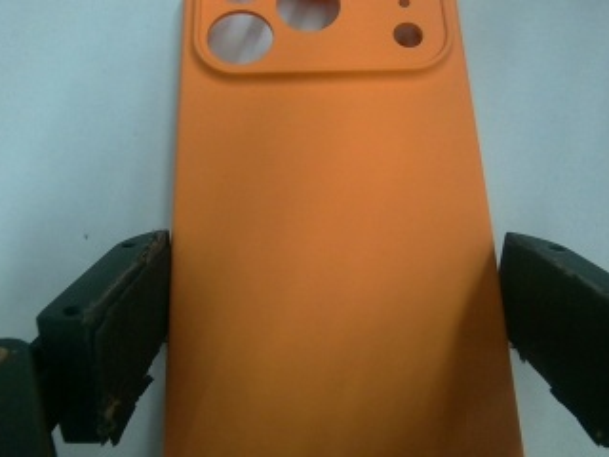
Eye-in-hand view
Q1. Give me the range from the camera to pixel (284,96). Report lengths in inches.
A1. 3.7 inches.

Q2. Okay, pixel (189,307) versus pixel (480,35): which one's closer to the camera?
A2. Pixel (189,307).

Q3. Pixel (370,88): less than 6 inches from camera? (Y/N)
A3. Y.

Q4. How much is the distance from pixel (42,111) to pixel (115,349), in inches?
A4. 3.4 inches.

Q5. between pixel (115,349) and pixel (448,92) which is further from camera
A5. Pixel (448,92).

